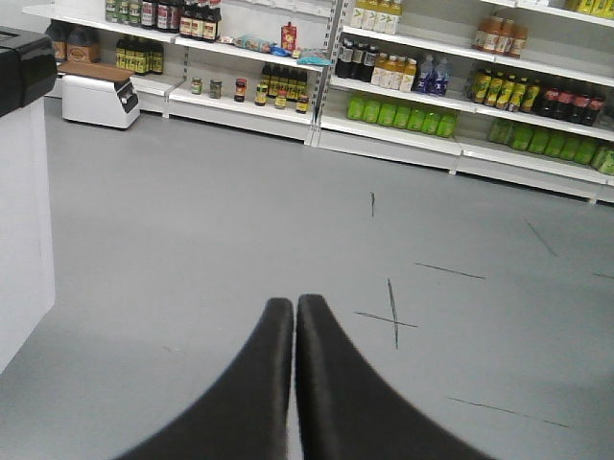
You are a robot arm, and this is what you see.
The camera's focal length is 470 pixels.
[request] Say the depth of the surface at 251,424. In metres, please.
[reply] 0.07 m
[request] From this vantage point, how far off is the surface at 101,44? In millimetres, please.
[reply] 3220 mm
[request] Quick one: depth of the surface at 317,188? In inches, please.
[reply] 98 in
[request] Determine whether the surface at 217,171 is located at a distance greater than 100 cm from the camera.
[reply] yes
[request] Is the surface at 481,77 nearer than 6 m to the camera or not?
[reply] yes
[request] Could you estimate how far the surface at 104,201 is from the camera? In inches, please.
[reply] 78 in
